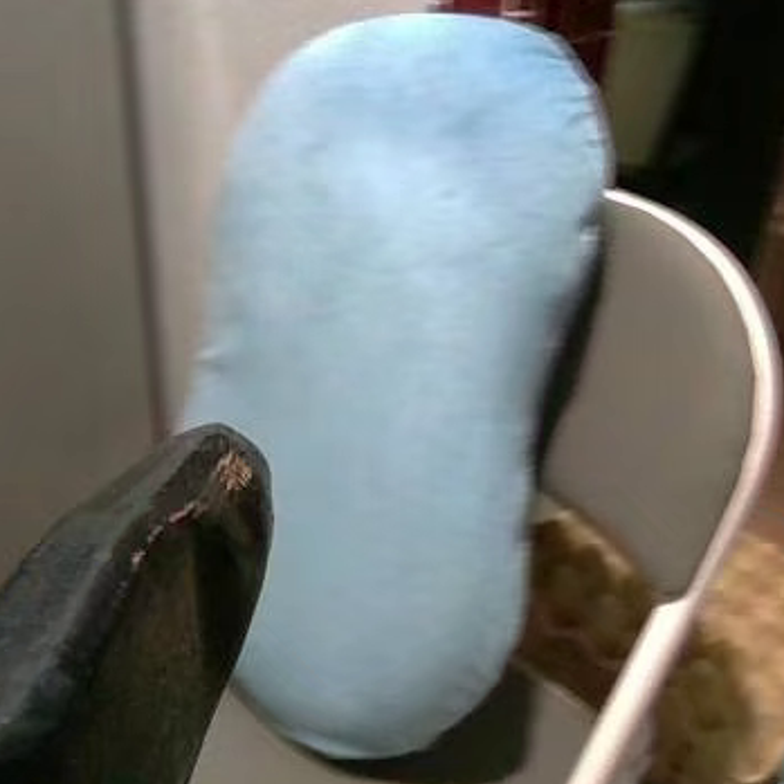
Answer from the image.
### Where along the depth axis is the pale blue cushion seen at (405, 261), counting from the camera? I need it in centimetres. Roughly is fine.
54

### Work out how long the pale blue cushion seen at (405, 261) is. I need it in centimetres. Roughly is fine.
47

